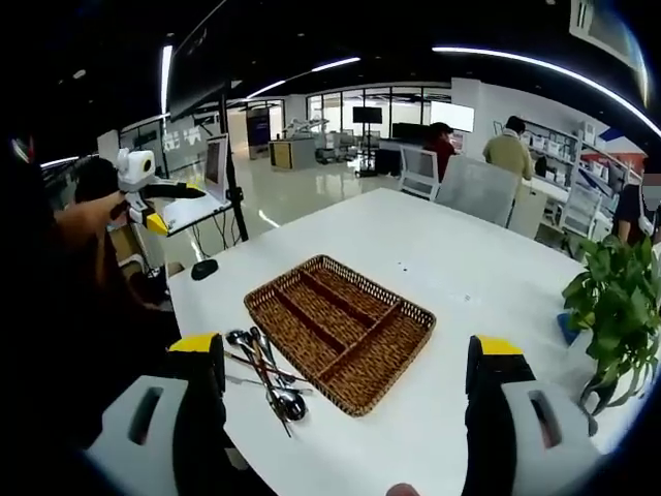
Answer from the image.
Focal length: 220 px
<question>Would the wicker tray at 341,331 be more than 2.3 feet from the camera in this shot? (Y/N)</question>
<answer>N</answer>
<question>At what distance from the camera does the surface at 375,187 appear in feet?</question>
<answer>13.1 feet</answer>
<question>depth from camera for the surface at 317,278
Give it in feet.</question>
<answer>1.9 feet</answer>
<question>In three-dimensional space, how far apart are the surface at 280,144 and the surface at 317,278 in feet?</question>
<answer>17.2 feet</answer>
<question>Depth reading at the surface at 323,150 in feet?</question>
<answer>18.0 feet</answer>
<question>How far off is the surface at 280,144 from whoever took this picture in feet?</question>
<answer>16.2 feet</answer>
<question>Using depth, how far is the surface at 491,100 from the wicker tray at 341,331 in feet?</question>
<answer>17.9 feet</answer>
